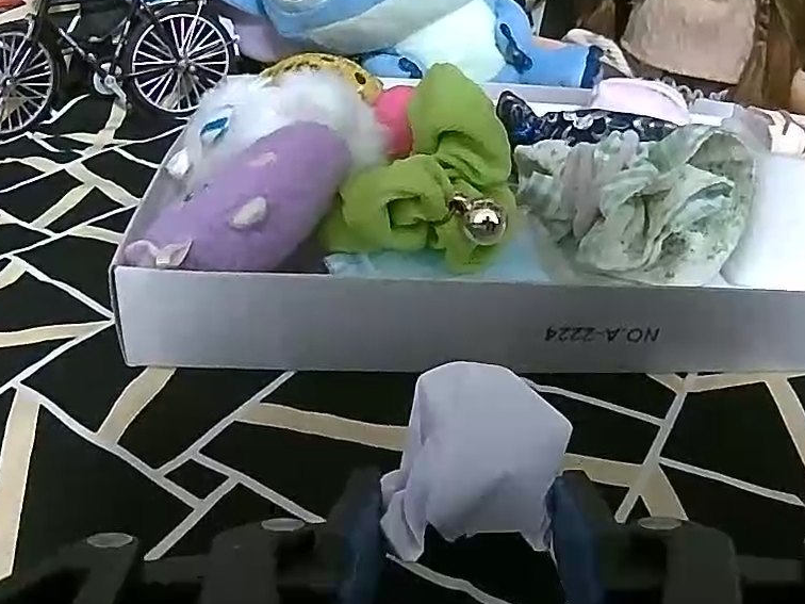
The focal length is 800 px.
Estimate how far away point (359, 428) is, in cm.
22.0
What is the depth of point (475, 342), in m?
0.24
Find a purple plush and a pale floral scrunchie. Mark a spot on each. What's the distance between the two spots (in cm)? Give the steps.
Purple plush: at (257, 196), depth: about 22.4 cm
Pale floral scrunchie: at (640, 206), depth: about 27.9 cm
Difference in the image plane: about 12.2 cm
Depth difference = 27.9 - 22.4 = 5.5 cm
Total distance = sqrt(difference in the image plane^2 + depth difference^2) = sqrt(12.2^2 + 5.5^2) = 13.4 cm
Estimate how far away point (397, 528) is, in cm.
15.0
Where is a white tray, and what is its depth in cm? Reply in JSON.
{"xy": [534, 335], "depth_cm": 24.2}
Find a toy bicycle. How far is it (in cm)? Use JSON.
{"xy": [97, 52], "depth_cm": 42.9}
